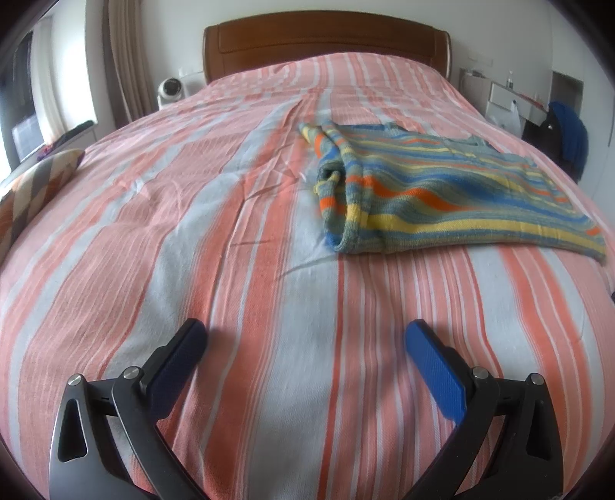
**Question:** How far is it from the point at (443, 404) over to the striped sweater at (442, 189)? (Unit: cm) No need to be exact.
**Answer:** 15

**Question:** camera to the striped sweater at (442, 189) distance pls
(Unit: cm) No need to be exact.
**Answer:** 16

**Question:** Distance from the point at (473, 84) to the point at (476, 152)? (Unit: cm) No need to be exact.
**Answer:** 160

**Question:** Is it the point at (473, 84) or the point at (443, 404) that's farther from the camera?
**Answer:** point at (473, 84)

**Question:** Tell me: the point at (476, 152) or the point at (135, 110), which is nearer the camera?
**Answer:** point at (476, 152)

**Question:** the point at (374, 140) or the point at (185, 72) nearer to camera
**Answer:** point at (374, 140)

